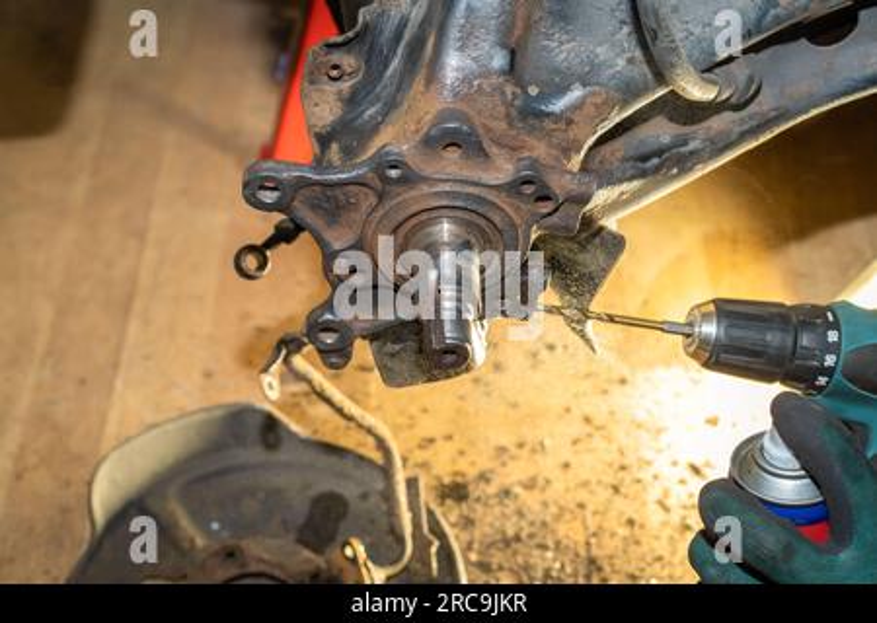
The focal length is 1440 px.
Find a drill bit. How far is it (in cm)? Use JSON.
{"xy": [624, 320], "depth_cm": 90.2}
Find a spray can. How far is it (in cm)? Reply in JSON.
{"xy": [780, 483], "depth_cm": 82.8}
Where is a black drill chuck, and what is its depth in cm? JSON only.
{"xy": [766, 341], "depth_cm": 81.5}
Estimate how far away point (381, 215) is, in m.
0.78
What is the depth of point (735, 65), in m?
0.83
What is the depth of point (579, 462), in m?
1.19
